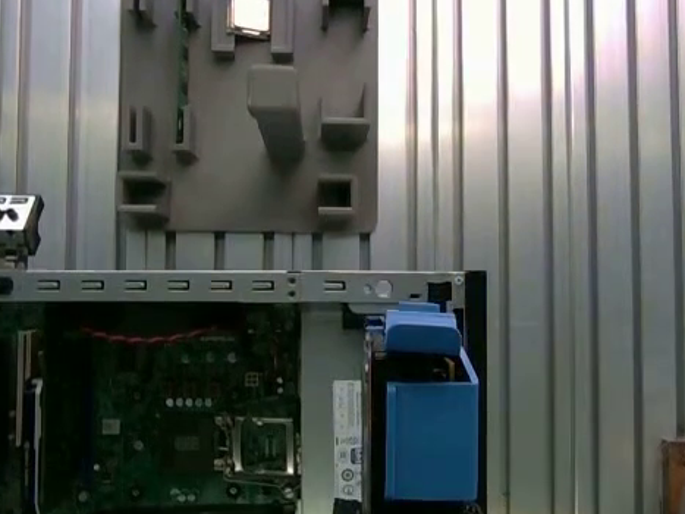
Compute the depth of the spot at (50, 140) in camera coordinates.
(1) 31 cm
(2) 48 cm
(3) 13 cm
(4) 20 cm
(2) 48 cm
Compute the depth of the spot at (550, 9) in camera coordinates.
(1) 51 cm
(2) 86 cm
(1) 51 cm
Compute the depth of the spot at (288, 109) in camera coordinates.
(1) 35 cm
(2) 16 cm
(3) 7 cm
(1) 35 cm
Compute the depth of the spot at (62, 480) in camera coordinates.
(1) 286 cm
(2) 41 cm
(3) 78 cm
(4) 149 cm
(2) 41 cm
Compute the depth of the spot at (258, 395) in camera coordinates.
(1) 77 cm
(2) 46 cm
(2) 46 cm
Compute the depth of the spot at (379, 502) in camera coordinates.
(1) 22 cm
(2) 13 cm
(2) 13 cm
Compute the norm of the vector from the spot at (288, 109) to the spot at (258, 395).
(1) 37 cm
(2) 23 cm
(2) 23 cm
